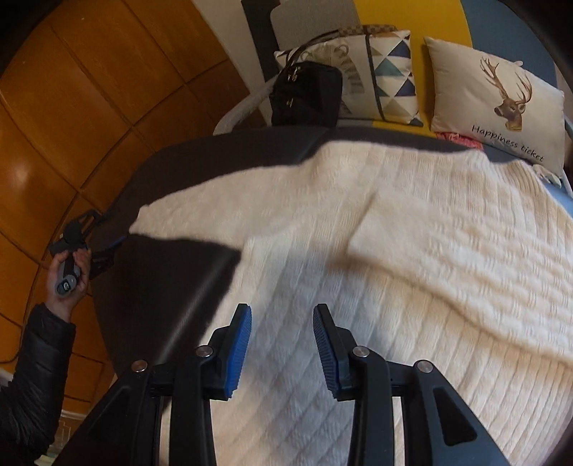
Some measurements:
* **point 203,369 z-depth:** 2.6 inches
* **camera depth of point 153,243:** 13.4 inches
* **point 455,145 depth (from camera):** 7.9 inches
